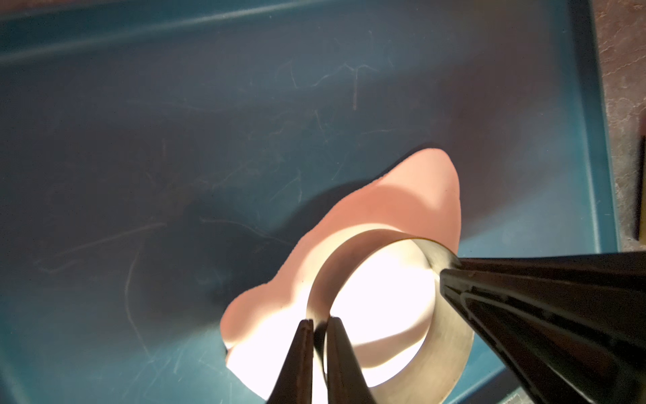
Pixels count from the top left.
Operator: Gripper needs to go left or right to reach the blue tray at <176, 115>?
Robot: Left
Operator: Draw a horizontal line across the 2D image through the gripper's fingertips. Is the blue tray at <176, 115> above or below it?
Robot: Above
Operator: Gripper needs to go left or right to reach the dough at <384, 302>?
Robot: Right
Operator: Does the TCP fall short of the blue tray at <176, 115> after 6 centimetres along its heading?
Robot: No
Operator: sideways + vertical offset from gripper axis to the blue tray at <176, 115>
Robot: 6.6 centimetres to the left / 7.4 centimetres up
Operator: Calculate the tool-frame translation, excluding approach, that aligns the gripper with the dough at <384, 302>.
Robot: 3.7 centimetres to the right / 2.1 centimetres down
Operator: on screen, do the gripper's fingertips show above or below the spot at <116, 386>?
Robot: Above
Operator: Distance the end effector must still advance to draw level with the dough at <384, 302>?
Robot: 3.0 centimetres
